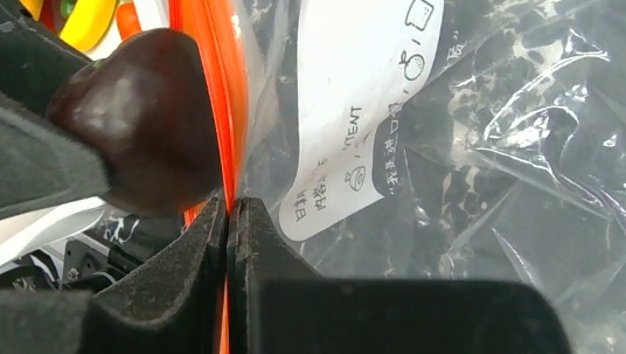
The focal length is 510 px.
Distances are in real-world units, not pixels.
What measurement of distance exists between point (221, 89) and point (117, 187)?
4.8cm

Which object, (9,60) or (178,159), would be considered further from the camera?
(9,60)

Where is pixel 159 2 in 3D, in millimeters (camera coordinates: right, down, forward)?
(-87, -98, 274)

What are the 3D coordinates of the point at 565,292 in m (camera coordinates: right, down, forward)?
(0.144, 0.066, 0.311)

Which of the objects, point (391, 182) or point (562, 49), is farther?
point (391, 182)

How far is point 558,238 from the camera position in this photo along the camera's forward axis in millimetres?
311

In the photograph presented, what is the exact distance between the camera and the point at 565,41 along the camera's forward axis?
300 mm

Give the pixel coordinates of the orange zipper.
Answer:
(200, 4)

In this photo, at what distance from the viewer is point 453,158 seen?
1.109 ft

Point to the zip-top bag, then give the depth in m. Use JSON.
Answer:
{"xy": [523, 120], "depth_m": 0.315}

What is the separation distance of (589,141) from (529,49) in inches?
2.46

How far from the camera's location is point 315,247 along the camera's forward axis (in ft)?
1.29

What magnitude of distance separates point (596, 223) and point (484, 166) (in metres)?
0.07

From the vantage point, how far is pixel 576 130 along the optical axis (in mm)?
302

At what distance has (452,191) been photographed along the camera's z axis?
1.117ft

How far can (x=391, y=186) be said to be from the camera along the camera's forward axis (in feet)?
1.19

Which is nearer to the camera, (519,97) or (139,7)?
(139,7)

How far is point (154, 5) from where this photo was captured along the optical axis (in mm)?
270

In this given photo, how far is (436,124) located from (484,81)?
0.04 m
